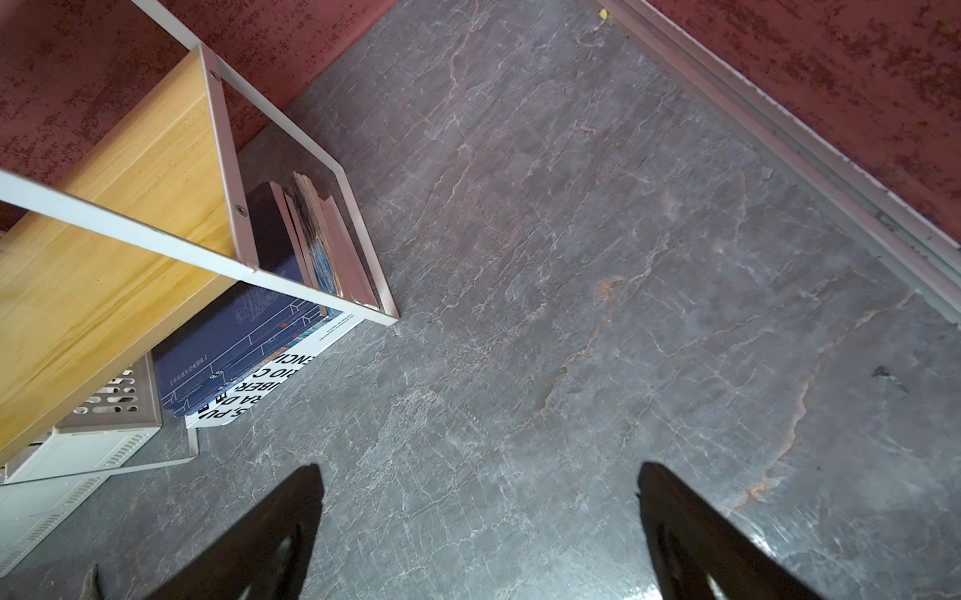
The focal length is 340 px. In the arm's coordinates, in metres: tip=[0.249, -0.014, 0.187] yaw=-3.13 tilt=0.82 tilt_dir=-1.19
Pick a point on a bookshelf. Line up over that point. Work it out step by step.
Bookshelf: pixel (175, 238)
Going straight down, the gripper lands at: (562, 433)
Offset right in the image ≈ -0.140 m
Offset up in the image ≈ 0.087 m
Image right, in the arm's axes = (cos(yaw), sin(yaw)) = (cos(-3.13), sin(-3.13)) = (-1.000, -0.012)
Image up, in the arm's axes = (-sin(yaw), cos(yaw)) = (0.012, -1.000)
Move = offset right × image right + offset up × image up = -0.140 × (-1.000, -0.012) + 0.087 × (0.012, -1.000) = (0.141, -0.085) m
Target = tip + move = (0.249, -0.014) + (0.141, -0.085) = (0.390, -0.099) m
Distance to move = √(0.141² + (-0.085)²) = 0.165 m
Lined up already (within 0.02 m)? 0.165 ≥ 0.02, so no
